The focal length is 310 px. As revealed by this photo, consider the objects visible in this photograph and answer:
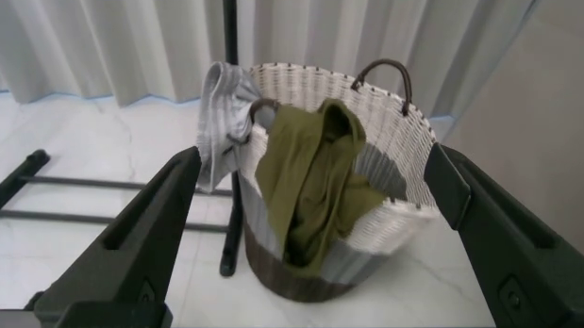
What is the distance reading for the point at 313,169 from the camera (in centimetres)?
40.4

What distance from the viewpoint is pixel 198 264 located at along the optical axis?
804 mm

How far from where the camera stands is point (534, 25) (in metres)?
0.969

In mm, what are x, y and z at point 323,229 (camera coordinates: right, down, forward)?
(43, 90, 421)

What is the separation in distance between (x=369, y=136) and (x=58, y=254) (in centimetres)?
86.3

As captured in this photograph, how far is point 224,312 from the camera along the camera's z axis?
71.8 cm

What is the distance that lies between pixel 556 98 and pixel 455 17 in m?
0.523

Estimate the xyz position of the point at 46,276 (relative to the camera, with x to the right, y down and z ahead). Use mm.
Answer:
(-614, 283, 745)

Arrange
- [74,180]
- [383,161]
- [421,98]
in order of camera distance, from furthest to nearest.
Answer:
1. [421,98]
2. [74,180]
3. [383,161]

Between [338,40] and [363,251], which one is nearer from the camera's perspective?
[363,251]

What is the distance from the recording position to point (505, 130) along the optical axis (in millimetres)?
1020

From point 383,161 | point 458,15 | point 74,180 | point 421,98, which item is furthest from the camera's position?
point 421,98

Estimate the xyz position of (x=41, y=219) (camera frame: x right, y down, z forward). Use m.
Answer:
(-0.725, 0.160, 0.859)

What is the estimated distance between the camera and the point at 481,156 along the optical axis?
1.100 m

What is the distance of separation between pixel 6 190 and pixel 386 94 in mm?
1121

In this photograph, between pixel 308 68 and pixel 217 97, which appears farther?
pixel 308 68

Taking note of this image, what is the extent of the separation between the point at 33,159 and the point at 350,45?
4.024 feet

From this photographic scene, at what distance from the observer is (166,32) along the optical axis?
1190mm

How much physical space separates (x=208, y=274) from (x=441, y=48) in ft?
4.076

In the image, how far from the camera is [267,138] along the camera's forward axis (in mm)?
472

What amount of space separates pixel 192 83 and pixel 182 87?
49 millimetres

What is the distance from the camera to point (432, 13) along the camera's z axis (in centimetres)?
116.3
